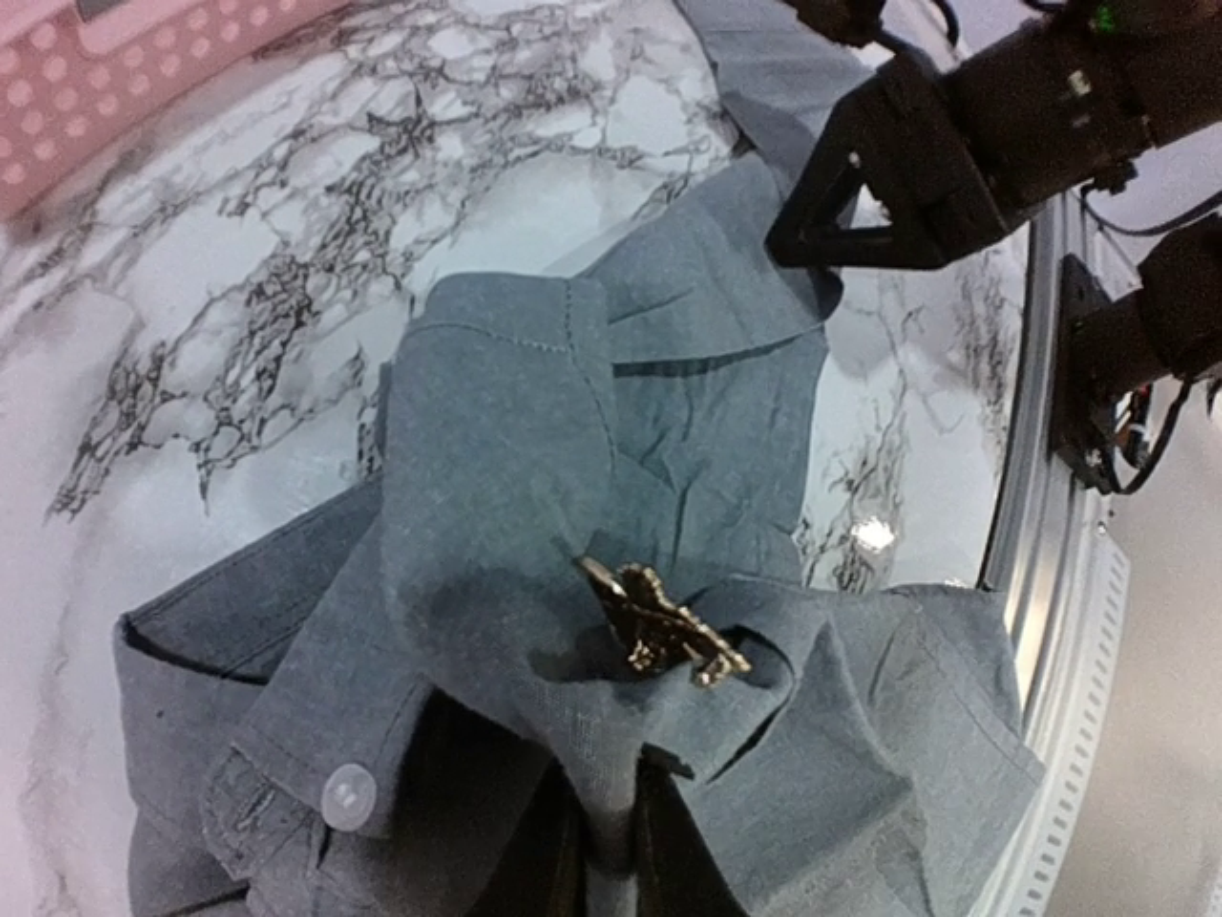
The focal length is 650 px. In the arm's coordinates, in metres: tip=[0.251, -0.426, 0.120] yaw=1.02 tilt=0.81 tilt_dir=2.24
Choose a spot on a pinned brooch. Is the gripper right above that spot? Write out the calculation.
Pinned brooch: pixel (663, 627)
Where the gripper would land: (494, 721)
Gap right in the image ≈ 0.008 m
Gap up in the image ≈ 0.026 m
Image right, in the arm's axes = (cos(yaw), sin(yaw)) = (cos(1.02), sin(1.02)) = (0.523, 0.852)
Image up, in the arm's axes = (-sin(yaw), cos(yaw)) = (-0.852, 0.523)
Move = gap right · image right + gap up · image up = 0.008 · (0.523, 0.852) + 0.026 · (-0.852, 0.523) = (-0.018, 0.020) m
Goal = tip + move = (0.251, -0.426) + (-0.018, 0.020) = (0.233, -0.406) m
Length of the move = √((-0.018)² + 0.020²) = 0.027 m
Lined up (within 0.02 m)? 0.027 ≥ 0.02, so no
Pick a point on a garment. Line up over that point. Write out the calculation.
Garment: pixel (537, 423)
Where the gripper would land: (494, 721)
Gap right in the image ≈ -0.006 m (measured parallel to the ground, though from here the point appears right of the landing spot)
Gap up in the image ≈ 0.070 m
Image right, in the arm's axes = (cos(yaw), sin(yaw)) = (cos(1.02), sin(1.02)) = (0.523, 0.852)
Image up, in the arm's axes = (-sin(yaw), cos(yaw)) = (-0.852, 0.523)
Move = gap right · image right + gap up · image up = -0.006 · (0.523, 0.852) + 0.070 · (-0.852, 0.523) = (-0.063, 0.031) m
Goal = tip + move = (0.251, -0.426) + (-0.063, 0.031) = (0.188, -0.395) m
Length of the move = √((-0.063)² + 0.031²) = 0.070 m
Lined up before moving (within 0.02 m)? 0.070 ≥ 0.02, so no
